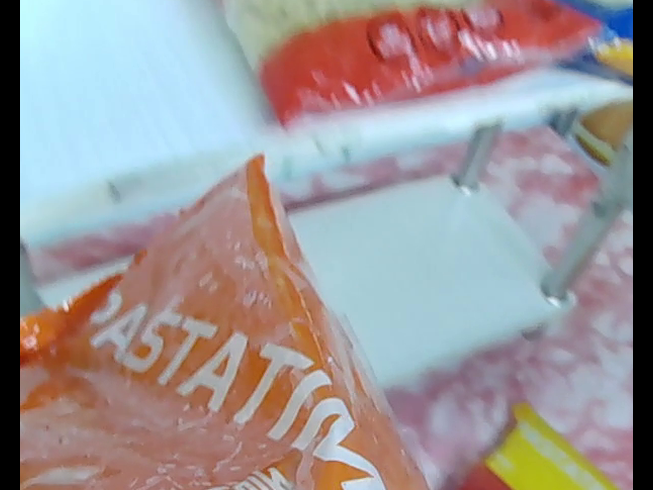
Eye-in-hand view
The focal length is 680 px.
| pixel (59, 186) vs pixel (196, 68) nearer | pixel (59, 186) |
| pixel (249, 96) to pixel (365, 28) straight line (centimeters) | 6.1 |
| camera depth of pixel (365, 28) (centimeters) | 29.7 |
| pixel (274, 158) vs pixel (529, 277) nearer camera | pixel (274, 158) |
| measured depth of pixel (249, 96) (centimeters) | 30.8 |
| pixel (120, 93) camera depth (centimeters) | 29.9 |
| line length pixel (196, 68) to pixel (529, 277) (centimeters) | 43.4 |
